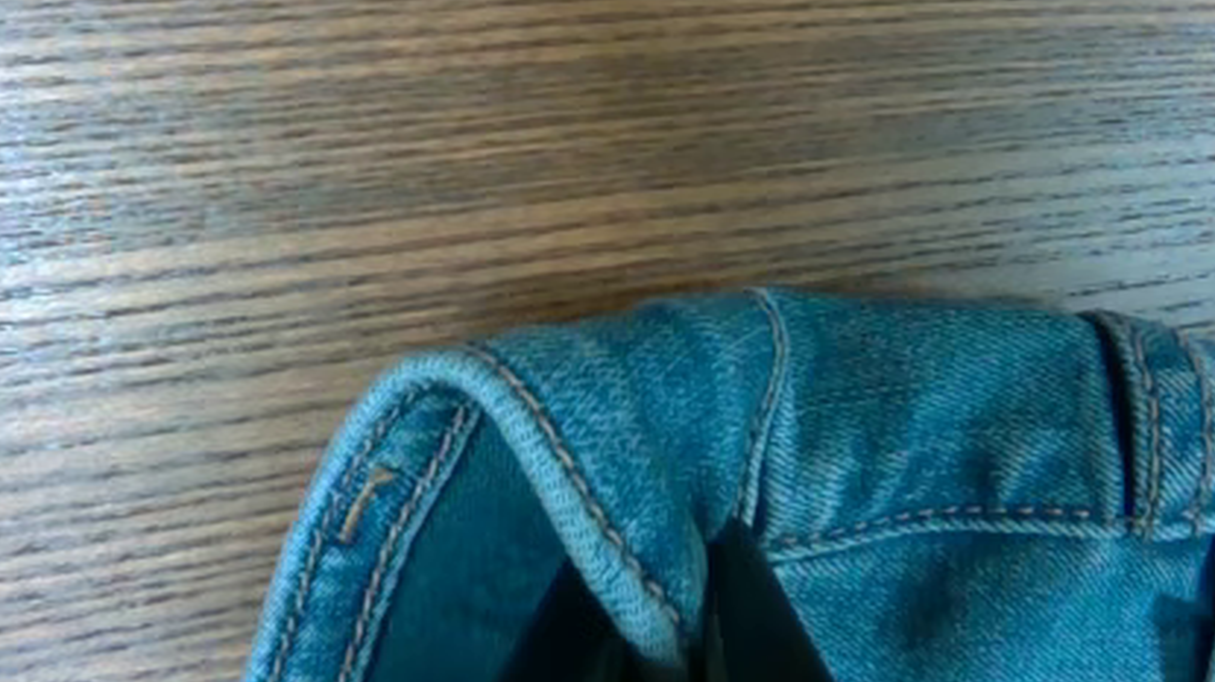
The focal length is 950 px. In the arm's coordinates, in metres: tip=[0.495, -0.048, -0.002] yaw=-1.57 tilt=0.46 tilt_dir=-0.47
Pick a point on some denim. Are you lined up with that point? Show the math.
Denim: pixel (1137, 540)
Going straight down, the gripper lands at: (665, 566)
Gap right in the image: about 0.058 m
Gap up in the image: about -0.003 m
Image right, in the arm's axes = (cos(yaw), sin(yaw)) = (cos(-1.57), sin(-1.57)) = (0.001, -1.000)
Image up, in the arm's axes = (-sin(yaw), cos(yaw)) = (1.000, 0.001)
Move = gap right * image right + gap up * image up = 0.058 * (0.001, -1.000) + (-0.003) * (1.000, 0.001) = (-0.003, -0.058) m
Target = tip + move = (0.495, -0.048) + (-0.003, -0.058) = (0.492, -0.106) m
Distance to move = sqrt((-0.003)^2 + (-0.058)^2) = 0.058 m
Lined up (within 0.02 m)? 0.058 >= 0.02, so no
